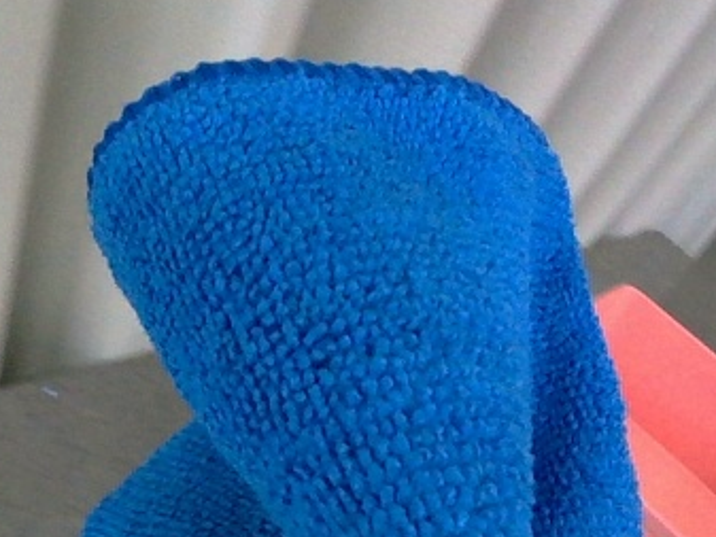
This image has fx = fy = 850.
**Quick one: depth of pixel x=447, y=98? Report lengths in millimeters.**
127

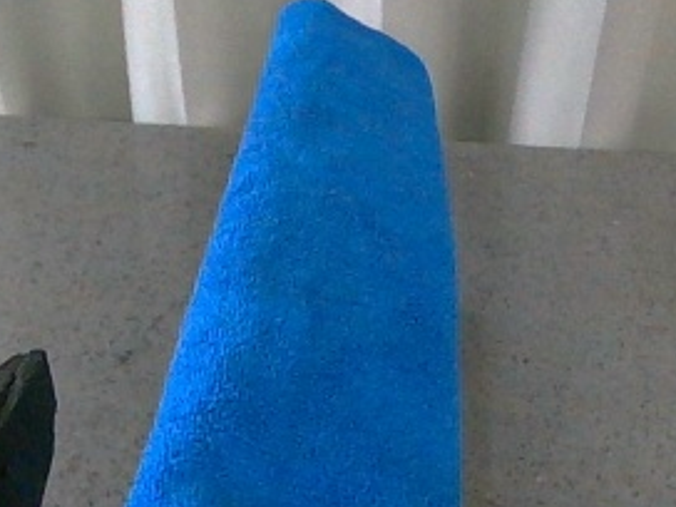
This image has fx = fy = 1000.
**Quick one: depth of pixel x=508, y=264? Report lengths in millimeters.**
596

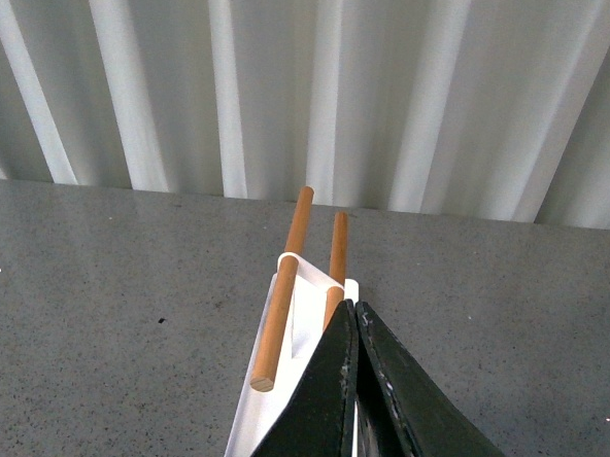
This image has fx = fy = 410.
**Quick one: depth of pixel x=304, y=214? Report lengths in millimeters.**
391

